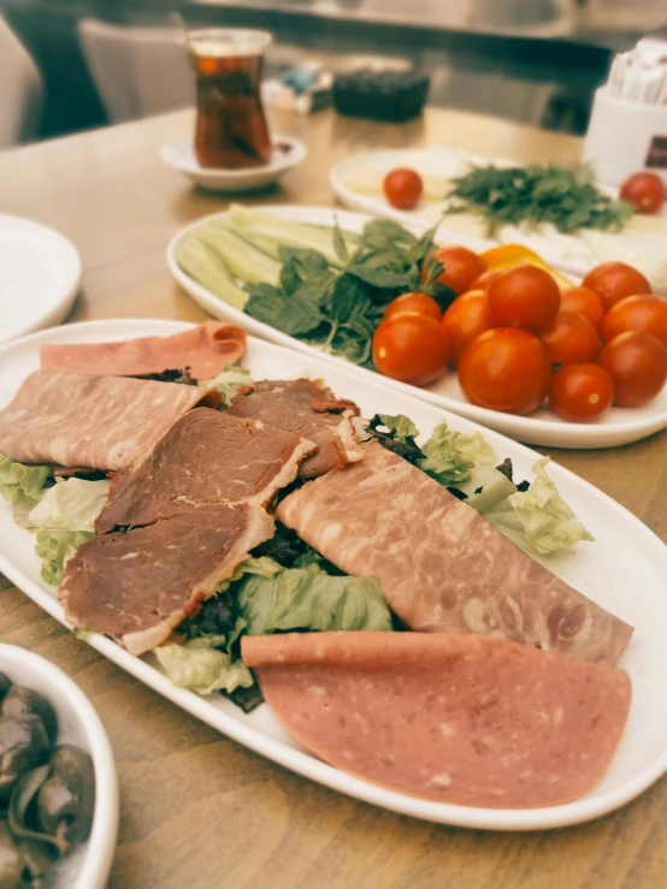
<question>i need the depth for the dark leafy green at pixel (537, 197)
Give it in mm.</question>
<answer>561 mm or so.</answer>
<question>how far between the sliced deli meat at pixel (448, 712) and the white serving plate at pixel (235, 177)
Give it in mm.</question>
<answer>About 408 mm apart.</answer>
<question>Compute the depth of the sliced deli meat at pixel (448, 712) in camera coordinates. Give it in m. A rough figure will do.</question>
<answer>That's 0.31 m.</answer>
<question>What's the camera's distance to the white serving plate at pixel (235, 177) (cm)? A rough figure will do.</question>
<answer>Around 61 cm.</answer>
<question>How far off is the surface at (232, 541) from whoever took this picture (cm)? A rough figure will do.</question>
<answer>34 cm, roughly.</answer>
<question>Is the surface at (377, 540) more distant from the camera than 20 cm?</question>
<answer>yes</answer>
